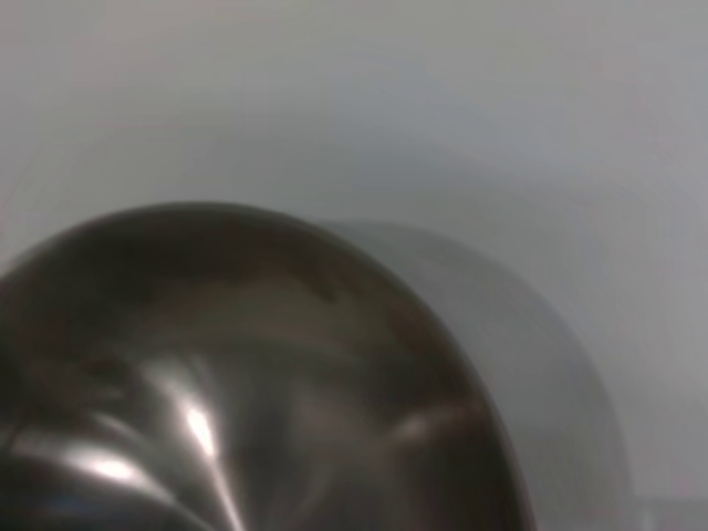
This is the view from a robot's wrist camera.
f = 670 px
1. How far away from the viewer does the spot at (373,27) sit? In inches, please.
Somewhere near 11.3 in.
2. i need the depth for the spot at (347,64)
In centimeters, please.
Its depth is about 28.8 cm.
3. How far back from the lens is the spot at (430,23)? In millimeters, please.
Depth: 280 mm.
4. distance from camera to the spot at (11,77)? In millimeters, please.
Approximately 327 mm.
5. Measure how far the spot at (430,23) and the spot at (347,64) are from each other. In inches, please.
The distance is about 1.5 in.
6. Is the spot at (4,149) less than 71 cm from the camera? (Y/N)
Y.
